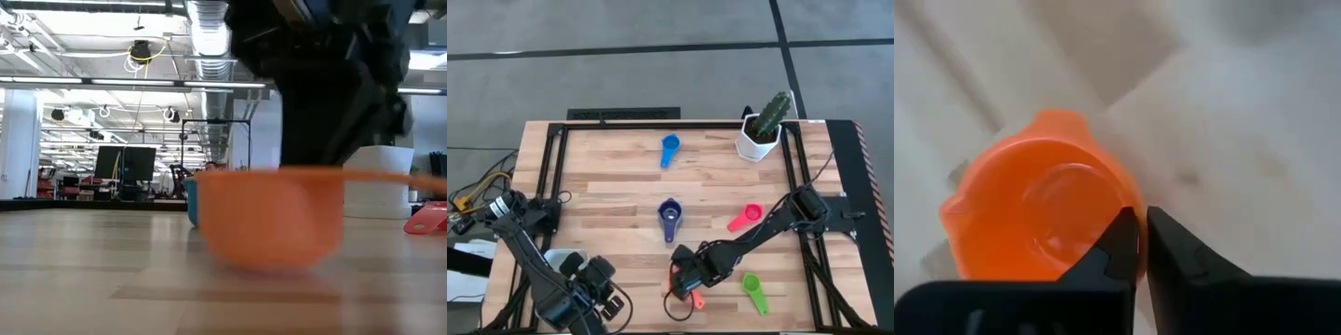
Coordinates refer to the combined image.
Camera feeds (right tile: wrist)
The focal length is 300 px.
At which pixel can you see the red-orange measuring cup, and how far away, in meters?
[1036, 223], 0.130 meters

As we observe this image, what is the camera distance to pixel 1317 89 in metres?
0.13

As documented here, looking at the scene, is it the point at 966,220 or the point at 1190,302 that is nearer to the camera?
the point at 1190,302

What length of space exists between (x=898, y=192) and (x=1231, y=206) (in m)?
0.17

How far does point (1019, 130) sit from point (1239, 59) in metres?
0.11

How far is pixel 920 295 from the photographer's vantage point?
3.3cm

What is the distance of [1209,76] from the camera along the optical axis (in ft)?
0.44

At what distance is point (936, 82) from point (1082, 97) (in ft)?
0.26

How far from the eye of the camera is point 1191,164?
136 mm

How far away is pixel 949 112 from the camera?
0.15 meters

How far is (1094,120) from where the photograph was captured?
142 mm

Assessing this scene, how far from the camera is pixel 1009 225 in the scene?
4.96 inches

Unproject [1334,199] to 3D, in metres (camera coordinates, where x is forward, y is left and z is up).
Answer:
(0.127, -0.091, -0.013)

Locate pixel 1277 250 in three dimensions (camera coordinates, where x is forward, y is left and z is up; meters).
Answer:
(0.132, -0.069, -0.036)

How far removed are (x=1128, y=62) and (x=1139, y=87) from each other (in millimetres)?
12

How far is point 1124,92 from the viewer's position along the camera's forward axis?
0.14 meters

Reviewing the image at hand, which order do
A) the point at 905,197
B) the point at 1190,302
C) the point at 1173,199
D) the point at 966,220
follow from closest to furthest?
the point at 1190,302
the point at 966,220
the point at 1173,199
the point at 905,197

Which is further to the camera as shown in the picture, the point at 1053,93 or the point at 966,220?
the point at 1053,93
